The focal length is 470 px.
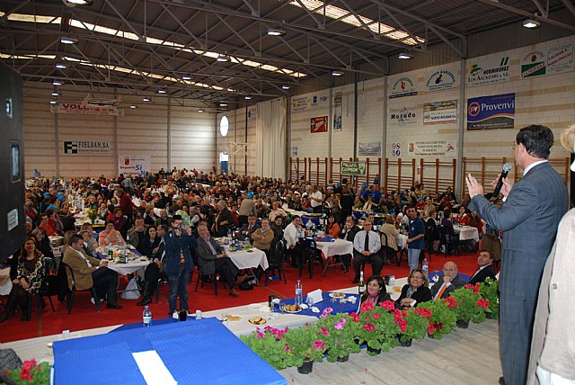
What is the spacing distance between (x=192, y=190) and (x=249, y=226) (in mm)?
8196

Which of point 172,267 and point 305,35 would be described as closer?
point 172,267

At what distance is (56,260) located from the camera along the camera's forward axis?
805 cm

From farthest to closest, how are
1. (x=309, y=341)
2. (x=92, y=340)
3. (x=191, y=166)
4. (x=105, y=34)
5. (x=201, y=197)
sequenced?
(x=191, y=166), (x=105, y=34), (x=201, y=197), (x=309, y=341), (x=92, y=340)

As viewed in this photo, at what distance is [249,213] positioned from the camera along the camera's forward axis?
12.2 meters

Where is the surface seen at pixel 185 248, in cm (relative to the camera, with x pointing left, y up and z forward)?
(148, -81, 679)

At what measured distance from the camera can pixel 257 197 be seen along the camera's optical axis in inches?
642

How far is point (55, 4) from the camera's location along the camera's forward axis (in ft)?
47.4

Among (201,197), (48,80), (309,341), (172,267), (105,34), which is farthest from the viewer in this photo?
(48,80)

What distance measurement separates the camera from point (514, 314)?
234 centimetres

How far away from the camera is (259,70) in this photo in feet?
75.8

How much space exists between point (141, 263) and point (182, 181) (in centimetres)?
1784

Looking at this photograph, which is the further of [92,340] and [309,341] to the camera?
[309,341]

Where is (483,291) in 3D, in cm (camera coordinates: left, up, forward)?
(-207, -105, 493)

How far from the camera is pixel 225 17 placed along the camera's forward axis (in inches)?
598

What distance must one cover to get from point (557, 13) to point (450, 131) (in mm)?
4790

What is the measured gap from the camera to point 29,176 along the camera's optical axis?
2812 centimetres

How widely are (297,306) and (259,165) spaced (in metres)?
23.4

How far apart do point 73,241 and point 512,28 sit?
13.3 m

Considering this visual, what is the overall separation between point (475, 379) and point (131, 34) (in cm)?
1846

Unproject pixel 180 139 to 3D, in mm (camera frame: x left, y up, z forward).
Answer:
(7432, 3638, 32375)

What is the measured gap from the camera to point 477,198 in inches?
91.9

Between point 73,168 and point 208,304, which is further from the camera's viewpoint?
point 73,168
